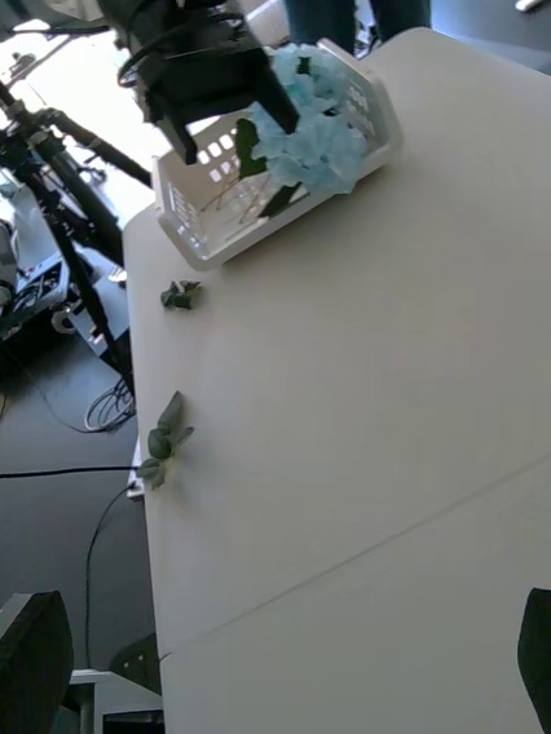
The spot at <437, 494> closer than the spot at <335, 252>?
Yep

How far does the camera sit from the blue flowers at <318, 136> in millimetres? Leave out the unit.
664

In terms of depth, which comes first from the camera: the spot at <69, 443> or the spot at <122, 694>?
spot at <122, 694>

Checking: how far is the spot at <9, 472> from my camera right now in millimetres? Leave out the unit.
2149

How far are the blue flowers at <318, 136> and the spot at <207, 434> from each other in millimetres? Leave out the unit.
415

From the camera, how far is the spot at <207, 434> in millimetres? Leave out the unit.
613

